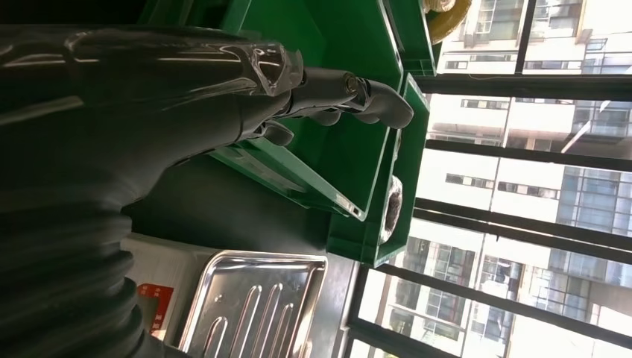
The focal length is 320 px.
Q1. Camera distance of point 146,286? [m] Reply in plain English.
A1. The camera is separated from point 146,286 by 0.23 meters.

